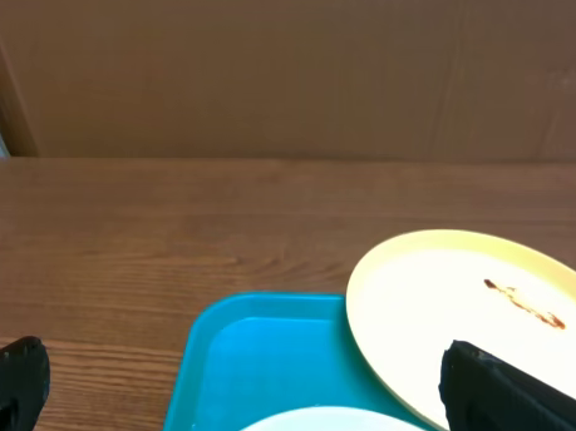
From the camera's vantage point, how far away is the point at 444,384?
0.099 meters

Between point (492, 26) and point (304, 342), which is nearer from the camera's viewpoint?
point (304, 342)

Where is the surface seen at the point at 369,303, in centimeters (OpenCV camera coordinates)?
(5.8, 6.5, 30.6)

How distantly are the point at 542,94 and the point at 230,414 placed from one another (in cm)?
54.3

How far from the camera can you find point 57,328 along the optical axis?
310 mm

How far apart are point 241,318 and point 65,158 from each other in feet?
1.681

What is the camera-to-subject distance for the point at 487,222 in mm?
453

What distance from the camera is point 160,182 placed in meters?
0.536

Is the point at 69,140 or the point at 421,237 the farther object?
the point at 69,140

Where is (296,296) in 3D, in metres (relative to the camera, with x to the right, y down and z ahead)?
(0.006, 0.063, 0.319)

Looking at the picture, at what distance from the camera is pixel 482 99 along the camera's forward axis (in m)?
0.555

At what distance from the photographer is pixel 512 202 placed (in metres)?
0.491

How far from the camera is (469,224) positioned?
0.450 meters

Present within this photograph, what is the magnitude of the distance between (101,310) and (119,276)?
0.145ft

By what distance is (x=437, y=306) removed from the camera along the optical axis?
0.321 metres

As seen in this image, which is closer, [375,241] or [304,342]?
[304,342]

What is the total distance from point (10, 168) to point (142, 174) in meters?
0.221

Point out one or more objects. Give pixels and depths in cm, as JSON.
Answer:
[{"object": "yellow-green plate", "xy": [488, 321], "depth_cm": 31.4}, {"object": "cardboard wall", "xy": [280, 64], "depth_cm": 54.2}]
